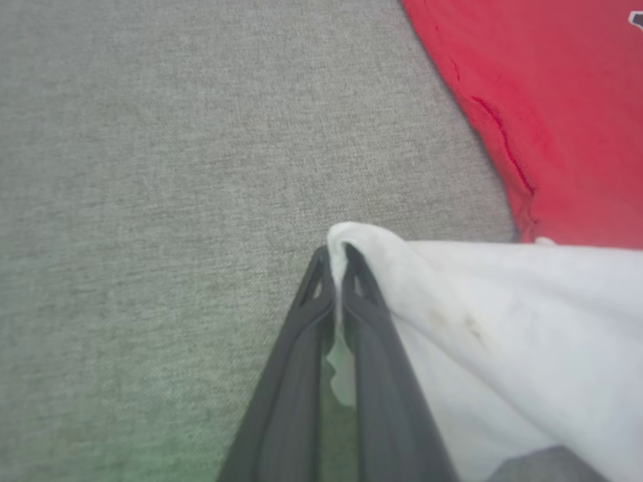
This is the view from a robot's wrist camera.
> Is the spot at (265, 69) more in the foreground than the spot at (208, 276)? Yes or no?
no
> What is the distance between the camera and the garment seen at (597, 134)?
about 12.6 cm
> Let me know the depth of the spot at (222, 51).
about 14.7 cm
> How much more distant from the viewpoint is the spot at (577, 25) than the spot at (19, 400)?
about 6.5 cm
